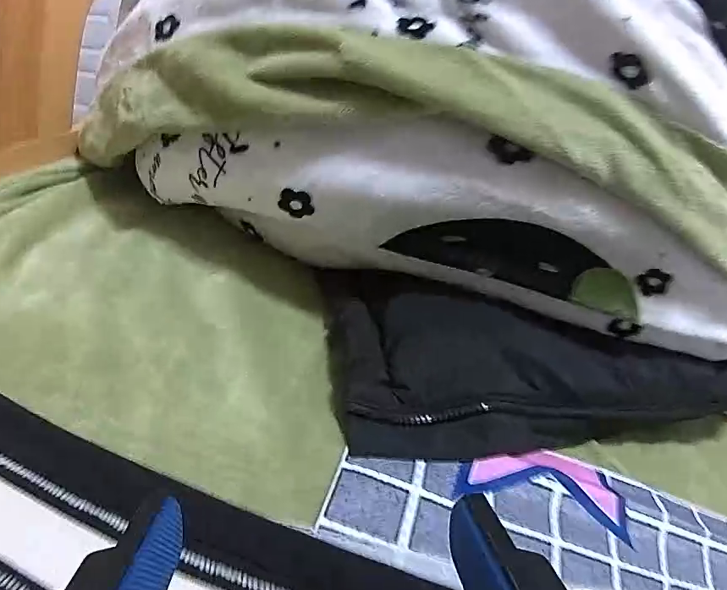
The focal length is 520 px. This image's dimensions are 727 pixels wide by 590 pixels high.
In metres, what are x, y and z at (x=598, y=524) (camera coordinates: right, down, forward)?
(0.142, 0.129, 0.263)

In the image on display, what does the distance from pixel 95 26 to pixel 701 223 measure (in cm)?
56.2

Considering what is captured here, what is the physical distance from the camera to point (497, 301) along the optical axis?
1.125 feet

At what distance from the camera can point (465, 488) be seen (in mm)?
264

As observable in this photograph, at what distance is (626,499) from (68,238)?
0.454 metres

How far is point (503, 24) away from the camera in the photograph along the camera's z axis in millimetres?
297

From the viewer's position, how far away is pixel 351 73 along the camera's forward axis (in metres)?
0.303

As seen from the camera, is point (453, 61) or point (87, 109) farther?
point (87, 109)

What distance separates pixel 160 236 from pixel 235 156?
0.112 meters

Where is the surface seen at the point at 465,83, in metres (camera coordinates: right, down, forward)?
(0.063, -0.129, 0.294)

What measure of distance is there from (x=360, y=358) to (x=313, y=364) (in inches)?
1.29

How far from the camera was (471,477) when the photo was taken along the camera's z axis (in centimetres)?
27.4

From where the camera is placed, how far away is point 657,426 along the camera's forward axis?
0.378 meters

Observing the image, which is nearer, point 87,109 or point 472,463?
point 472,463

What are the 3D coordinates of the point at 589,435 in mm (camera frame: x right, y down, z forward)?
(159, 92, 329)

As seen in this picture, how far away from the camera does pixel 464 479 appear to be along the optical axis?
0.271 meters

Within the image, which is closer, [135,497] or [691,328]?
[135,497]

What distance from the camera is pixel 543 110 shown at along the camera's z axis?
0.289 metres

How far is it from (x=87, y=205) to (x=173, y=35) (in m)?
0.177

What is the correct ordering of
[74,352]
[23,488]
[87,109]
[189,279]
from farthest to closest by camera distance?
1. [87,109]
2. [189,279]
3. [74,352]
4. [23,488]

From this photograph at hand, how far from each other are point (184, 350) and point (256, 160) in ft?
0.452

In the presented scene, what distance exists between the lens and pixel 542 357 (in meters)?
0.324

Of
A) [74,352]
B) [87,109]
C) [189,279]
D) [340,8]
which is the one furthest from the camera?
[87,109]
